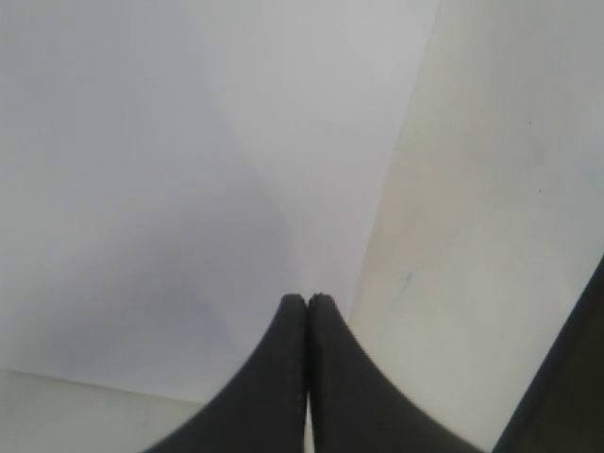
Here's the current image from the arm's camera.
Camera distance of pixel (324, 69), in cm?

14.6

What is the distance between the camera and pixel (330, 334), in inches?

3.7

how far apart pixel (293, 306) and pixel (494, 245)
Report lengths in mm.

121

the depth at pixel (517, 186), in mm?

207

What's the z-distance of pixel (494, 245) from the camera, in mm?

196

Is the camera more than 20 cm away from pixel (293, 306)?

No

